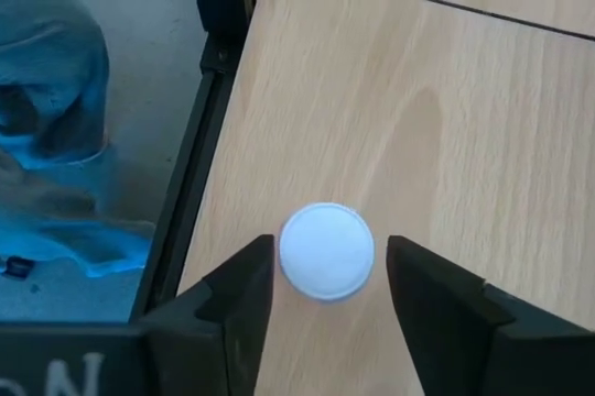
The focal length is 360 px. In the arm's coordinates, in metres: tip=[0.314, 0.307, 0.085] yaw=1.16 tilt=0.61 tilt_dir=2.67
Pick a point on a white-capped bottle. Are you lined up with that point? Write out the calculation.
White-capped bottle: at (326, 251)
Going straight down, the gripper lands at: (332, 259)
Gap right in the image ≈ -0.003 m
Gap up in the image ≈ 0.001 m
Image right, in the arm's axes = (cos(yaw), sin(yaw)) = (cos(1.16), sin(1.16)) = (0.399, 0.917)
Image up, in the arm's axes = (-sin(yaw), cos(yaw)) = (-0.917, 0.399)
Move = gap right × image right + gap up × image up = -0.003 × (0.399, 0.917) + 0.001 × (-0.917, 0.399) = (-0.002, -0.002) m
Target = tip + move = (0.314, 0.307) + (-0.002, -0.002) = (0.312, 0.305) m
Length of the move = √((-0.002)² + (-0.002)²) = 0.003 m
Lined up (within 0.02 m)? 0.003 < 0.02, so yes
